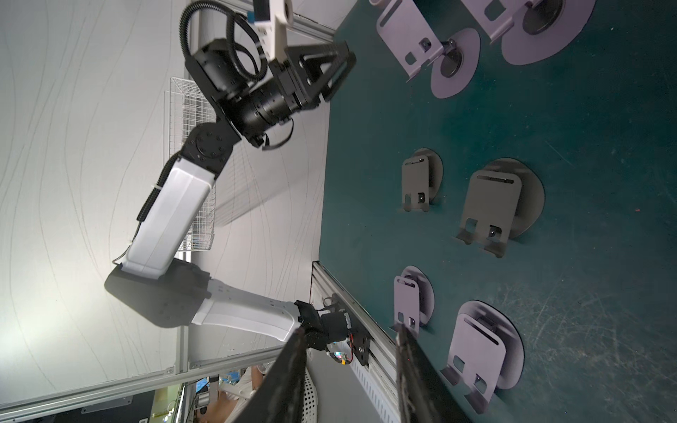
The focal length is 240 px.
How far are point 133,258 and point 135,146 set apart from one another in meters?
0.399

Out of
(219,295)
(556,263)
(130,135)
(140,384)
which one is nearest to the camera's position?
(556,263)

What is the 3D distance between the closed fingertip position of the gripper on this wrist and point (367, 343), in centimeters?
46.6

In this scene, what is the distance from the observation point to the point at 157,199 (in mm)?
326

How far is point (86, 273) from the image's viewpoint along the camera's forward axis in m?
0.588

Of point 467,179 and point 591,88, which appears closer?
point 591,88

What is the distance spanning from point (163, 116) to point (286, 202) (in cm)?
38.0

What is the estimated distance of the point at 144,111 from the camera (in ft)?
1.916

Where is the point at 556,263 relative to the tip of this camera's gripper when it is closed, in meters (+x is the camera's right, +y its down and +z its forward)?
(0.196, 0.001, 0.134)

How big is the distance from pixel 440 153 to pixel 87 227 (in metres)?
0.809

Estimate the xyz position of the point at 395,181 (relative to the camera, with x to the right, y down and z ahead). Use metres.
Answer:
(0.094, -0.044, 0.455)

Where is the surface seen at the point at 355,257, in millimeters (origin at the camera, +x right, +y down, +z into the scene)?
(23, 118, 580)

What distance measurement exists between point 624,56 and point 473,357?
30.4 cm

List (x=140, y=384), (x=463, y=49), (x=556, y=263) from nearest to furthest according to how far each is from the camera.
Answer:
(x=556, y=263)
(x=463, y=49)
(x=140, y=384)

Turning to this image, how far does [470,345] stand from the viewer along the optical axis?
11.07 inches

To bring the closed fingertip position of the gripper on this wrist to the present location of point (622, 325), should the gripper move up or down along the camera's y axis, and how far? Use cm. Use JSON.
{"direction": "down", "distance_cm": 3.8}

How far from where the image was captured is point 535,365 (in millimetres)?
240

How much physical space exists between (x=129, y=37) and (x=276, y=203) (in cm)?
50.2

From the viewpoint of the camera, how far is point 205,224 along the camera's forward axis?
0.674 m

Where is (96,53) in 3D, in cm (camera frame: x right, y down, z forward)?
(-56.2, -31.8, 53.3)

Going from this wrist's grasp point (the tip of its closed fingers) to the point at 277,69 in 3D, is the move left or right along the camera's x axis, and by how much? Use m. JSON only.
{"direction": "left", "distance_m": 0.094}

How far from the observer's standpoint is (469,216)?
0.288 metres

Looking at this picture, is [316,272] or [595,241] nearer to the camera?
[595,241]

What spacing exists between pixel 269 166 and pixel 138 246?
45.0cm

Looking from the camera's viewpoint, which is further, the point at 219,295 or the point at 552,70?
the point at 219,295

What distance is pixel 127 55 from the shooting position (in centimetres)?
55.5

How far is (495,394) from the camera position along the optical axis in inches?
10.75
